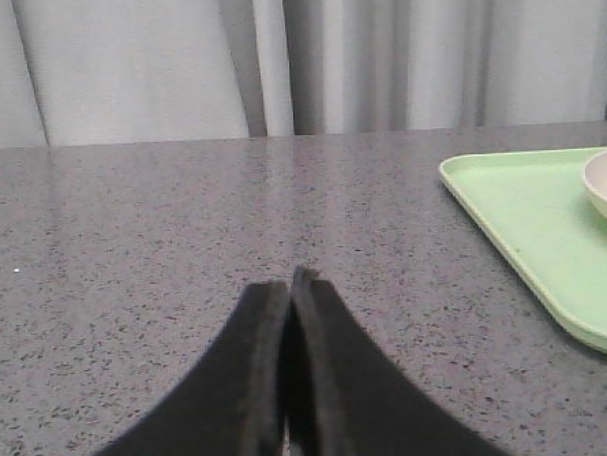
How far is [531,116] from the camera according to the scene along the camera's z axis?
0.668 metres

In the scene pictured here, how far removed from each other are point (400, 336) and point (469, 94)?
1.376ft

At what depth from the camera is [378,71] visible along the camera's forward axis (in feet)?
2.157

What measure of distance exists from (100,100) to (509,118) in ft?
1.326

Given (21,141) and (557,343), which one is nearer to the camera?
(557,343)

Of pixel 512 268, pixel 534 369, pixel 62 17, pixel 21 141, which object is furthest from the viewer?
pixel 21 141

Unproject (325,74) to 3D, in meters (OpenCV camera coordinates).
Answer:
(0.022, -0.151, 0.647)

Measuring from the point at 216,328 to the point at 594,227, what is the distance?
241mm

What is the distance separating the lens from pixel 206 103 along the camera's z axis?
63.6 centimetres

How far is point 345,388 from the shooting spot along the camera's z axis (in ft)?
0.273

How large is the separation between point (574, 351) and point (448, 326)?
54 millimetres

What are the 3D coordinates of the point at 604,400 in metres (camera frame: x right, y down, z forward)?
(0.115, 0.065, 0.267)

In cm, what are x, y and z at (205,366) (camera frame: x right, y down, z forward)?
(-1.3, 1.8, 8.9)

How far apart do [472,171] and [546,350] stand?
0.241 metres

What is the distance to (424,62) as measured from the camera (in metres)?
0.639

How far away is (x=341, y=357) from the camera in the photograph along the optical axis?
92mm

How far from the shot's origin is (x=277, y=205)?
47.5 cm

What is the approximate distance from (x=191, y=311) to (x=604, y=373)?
18.7 cm

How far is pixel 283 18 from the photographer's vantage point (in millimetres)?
615

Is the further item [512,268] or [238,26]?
[238,26]

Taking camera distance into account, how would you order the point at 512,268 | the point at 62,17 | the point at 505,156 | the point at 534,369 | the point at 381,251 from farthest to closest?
the point at 62,17, the point at 505,156, the point at 381,251, the point at 512,268, the point at 534,369

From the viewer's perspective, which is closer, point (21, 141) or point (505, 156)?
point (505, 156)

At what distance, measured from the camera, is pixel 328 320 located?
0.106 metres
